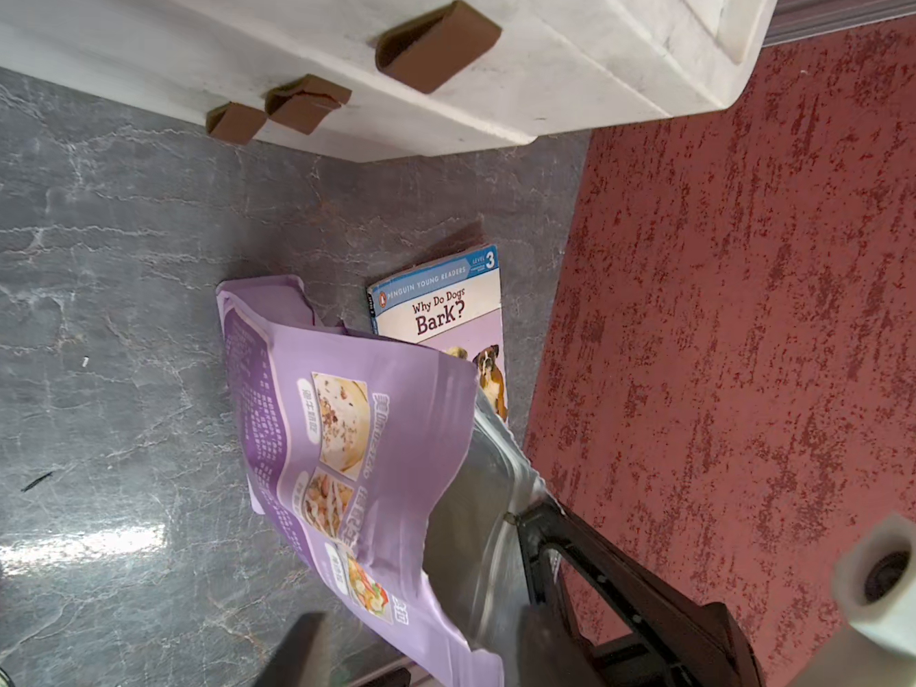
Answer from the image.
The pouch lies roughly 96 mm from the fingertips.
